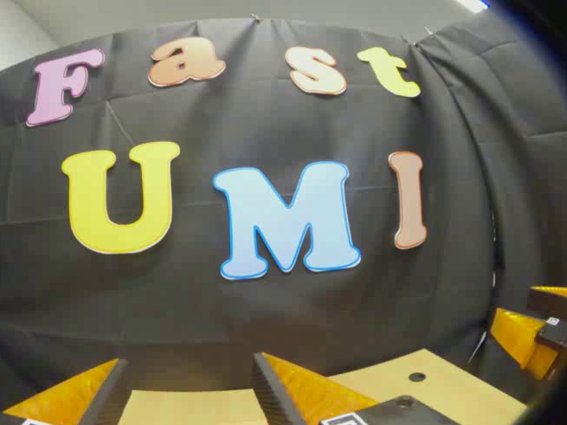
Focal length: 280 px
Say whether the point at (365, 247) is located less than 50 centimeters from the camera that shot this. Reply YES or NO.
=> NO
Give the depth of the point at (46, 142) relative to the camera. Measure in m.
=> 0.700 meters
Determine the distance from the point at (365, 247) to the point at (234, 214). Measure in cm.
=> 41.2 centimeters
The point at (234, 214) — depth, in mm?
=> 769 millimeters
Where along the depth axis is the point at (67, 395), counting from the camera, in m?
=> 0.069 meters
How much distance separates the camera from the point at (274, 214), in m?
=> 0.791 meters
